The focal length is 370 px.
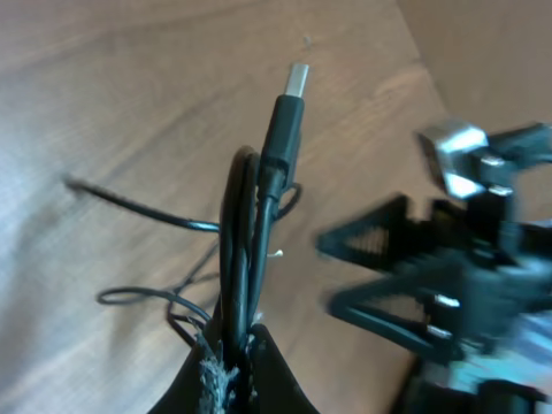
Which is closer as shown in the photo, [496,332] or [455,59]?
[496,332]

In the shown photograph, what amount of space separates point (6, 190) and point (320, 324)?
1.226 ft

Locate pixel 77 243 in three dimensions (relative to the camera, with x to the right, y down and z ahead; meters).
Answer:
(-0.170, 0.031, 0.305)

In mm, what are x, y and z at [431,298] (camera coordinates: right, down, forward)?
(87, 52, 218)

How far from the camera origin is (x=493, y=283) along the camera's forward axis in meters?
0.208

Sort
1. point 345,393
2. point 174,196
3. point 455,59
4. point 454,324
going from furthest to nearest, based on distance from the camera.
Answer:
point 455,59 > point 345,393 > point 174,196 > point 454,324

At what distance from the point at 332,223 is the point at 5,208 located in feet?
1.278

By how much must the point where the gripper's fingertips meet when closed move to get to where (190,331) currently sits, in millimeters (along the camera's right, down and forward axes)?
(-75, 88, 264)

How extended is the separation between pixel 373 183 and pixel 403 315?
409 mm

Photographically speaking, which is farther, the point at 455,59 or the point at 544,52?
the point at 455,59

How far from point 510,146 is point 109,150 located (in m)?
0.311

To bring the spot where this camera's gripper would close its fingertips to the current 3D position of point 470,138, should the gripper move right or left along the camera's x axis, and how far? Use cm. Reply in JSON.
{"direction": "right", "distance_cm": 11.6}

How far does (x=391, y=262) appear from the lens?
0.969 feet

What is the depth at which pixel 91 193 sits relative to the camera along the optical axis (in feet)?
1.052

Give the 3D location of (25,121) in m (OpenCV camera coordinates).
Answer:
(-0.211, -0.072, 0.295)

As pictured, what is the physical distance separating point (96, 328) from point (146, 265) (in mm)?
69

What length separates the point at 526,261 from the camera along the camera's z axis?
0.232 metres

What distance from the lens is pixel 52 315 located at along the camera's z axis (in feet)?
0.927

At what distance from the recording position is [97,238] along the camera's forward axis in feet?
1.038

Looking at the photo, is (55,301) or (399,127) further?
(399,127)

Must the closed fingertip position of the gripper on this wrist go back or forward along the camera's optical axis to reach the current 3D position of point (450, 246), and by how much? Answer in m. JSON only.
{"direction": "forward", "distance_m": 0.136}

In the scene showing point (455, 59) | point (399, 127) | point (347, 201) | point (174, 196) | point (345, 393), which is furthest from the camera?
point (455, 59)

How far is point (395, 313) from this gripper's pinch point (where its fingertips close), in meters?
0.158

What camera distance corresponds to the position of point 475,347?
0.222 m

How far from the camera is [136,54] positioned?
1.233 feet

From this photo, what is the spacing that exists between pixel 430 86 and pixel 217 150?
602 mm

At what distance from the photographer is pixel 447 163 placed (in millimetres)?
222
